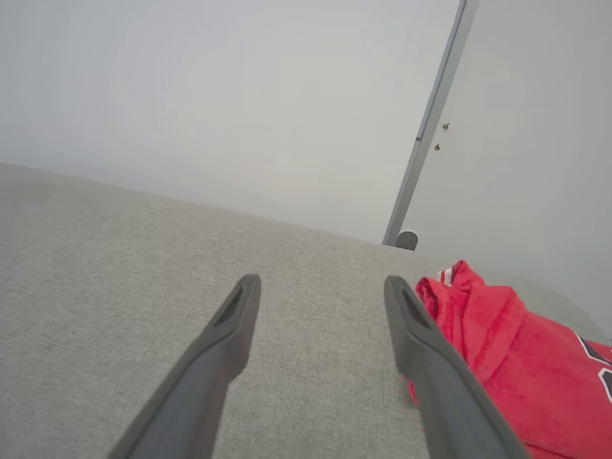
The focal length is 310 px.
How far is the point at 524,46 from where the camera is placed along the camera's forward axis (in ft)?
1.611

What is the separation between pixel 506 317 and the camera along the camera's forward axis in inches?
9.05

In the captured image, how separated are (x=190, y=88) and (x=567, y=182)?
2.293 ft

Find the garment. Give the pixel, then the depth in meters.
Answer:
(535, 370), 0.204 meters

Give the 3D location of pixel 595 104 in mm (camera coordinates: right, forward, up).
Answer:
(488, 509, 213)

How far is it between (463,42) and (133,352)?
0.574 metres

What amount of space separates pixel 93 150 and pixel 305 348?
0.638 meters

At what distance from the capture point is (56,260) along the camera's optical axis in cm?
27.9

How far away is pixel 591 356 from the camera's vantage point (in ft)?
0.728

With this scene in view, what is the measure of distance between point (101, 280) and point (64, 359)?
0.251ft

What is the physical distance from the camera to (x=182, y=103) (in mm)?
567

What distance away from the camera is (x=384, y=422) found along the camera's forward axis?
0.191 metres

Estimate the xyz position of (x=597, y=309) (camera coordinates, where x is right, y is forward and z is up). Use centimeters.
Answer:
(67.9, 67.4, -18.5)

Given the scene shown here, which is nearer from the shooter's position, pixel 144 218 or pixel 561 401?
pixel 561 401

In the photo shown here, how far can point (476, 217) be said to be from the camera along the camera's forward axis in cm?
62.5

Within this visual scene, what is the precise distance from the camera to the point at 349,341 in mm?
242

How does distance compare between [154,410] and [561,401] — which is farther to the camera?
[561,401]

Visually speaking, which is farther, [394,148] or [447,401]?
[394,148]
